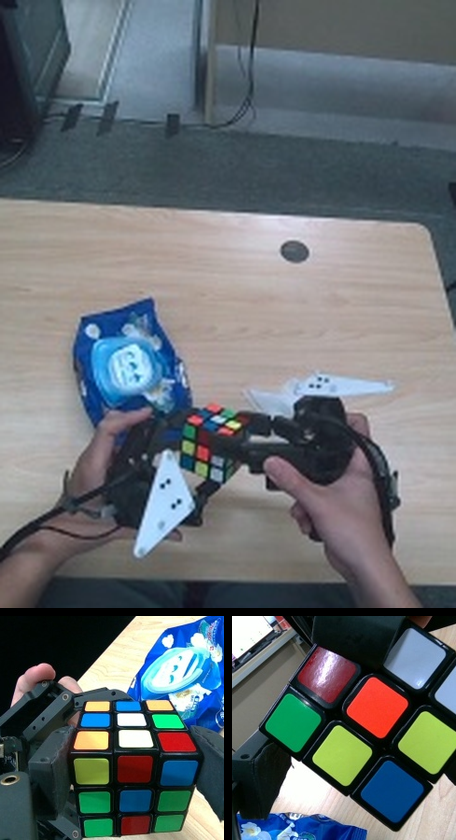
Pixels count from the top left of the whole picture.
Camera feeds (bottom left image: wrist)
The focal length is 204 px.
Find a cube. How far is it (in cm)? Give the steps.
Location: (132, 770)
Endpoints: (71, 770), (201, 763)
Span in the image = sqrt((201 - 71)^2 + (770 - 763)^2) = 130 px
True span: about 5.3 cm
Distance = focal length * true span / span in the image = 204 * 5.3 / 130 = 8.3 cm
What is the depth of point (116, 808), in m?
0.090
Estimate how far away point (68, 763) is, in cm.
7.9
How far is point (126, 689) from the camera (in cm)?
39.0
